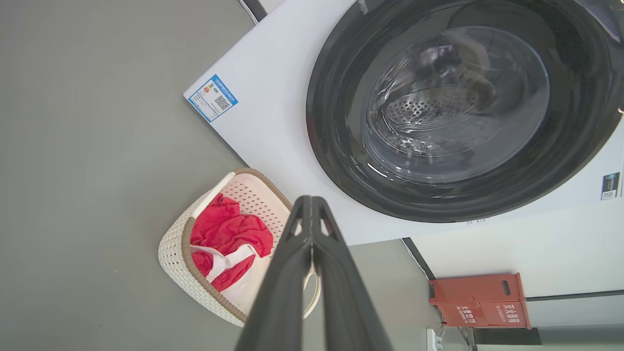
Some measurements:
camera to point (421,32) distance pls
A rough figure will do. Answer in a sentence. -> Looking through the camera, point (421,32) is about 36 cm away.
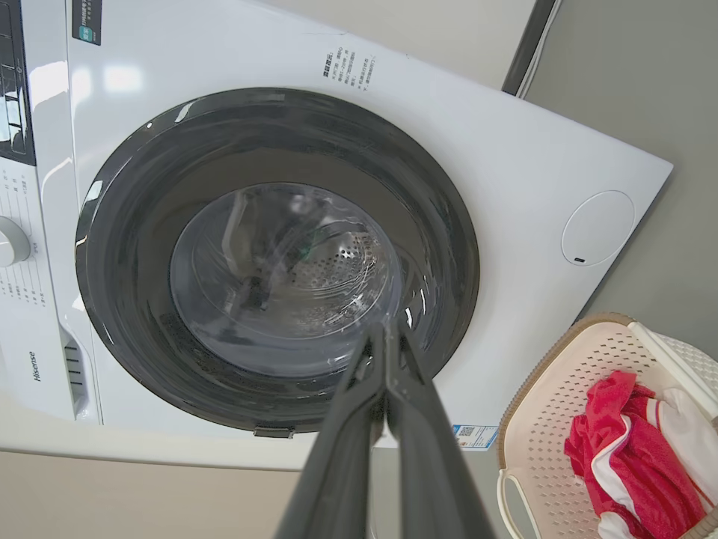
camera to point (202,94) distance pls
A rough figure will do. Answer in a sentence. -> Looking through the camera, point (202,94) is about 36 cm away.
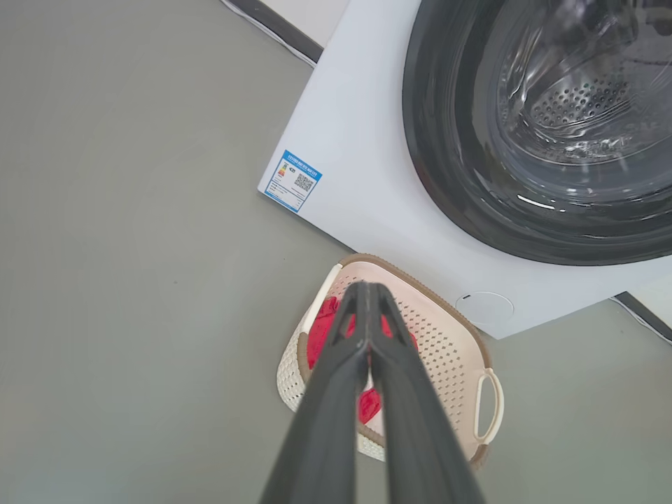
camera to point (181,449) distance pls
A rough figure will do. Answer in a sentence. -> Looking through the camera, point (181,449) is about 41 cm away.
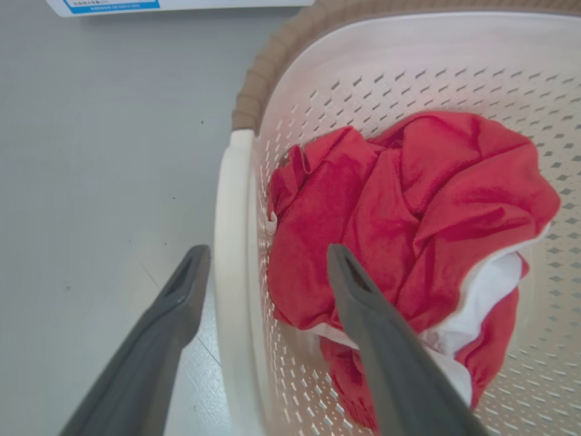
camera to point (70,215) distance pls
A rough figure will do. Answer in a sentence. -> Looking through the camera, point (70,215) is about 23 cm away.
